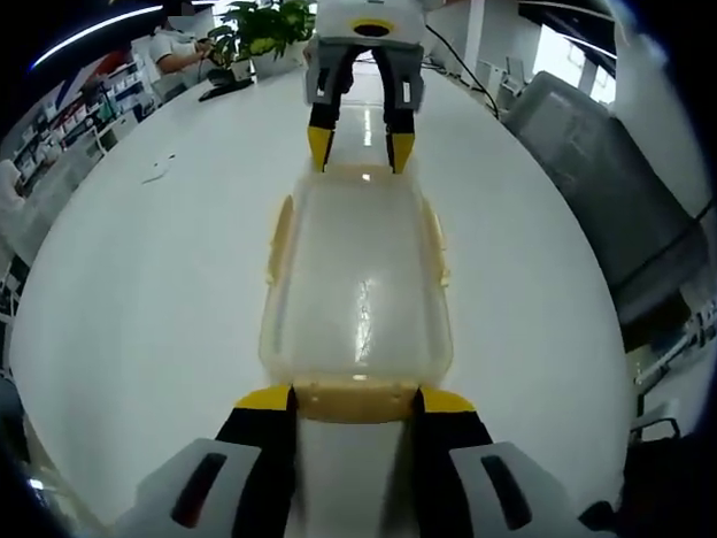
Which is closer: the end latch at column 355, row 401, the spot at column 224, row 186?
the end latch at column 355, row 401
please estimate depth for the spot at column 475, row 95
2.824 metres
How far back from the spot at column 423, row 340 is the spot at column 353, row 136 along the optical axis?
0.137 metres
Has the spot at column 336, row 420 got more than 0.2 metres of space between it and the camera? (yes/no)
no
